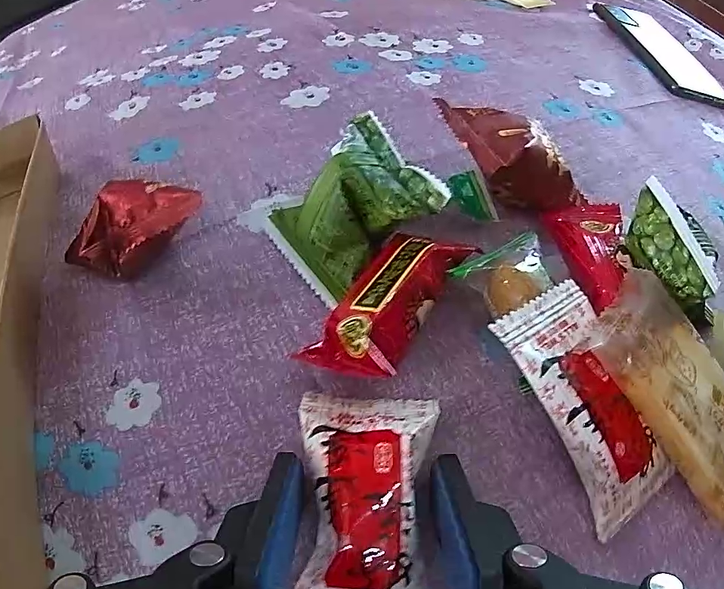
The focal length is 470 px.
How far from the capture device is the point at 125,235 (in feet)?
0.478

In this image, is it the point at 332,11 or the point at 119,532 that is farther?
the point at 332,11

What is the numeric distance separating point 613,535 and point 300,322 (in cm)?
12.2

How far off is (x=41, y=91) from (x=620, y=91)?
0.441 m

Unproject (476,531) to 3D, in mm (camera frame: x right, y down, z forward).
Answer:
(23, 46, 82)

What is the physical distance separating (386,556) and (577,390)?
67mm

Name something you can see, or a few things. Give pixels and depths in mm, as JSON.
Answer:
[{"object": "purple flowered cloth", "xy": [236, 50], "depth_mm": 285}, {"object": "white-and-red packet", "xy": [367, 504], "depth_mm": 102}, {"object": "yellow cracker pack", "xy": [688, 406], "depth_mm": 113}]

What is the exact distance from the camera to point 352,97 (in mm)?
241

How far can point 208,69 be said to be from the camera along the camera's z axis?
0.889 ft

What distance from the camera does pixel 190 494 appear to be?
11.9cm

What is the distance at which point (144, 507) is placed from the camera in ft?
0.381

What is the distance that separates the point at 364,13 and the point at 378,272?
282 millimetres

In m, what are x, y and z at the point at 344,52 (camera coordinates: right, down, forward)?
(-0.012, -0.159, 0.275)

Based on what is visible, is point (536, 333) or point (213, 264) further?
point (213, 264)

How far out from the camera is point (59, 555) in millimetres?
104

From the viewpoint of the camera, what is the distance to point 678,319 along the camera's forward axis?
12.5 cm

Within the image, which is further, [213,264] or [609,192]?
[609,192]

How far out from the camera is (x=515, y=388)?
5.49 inches
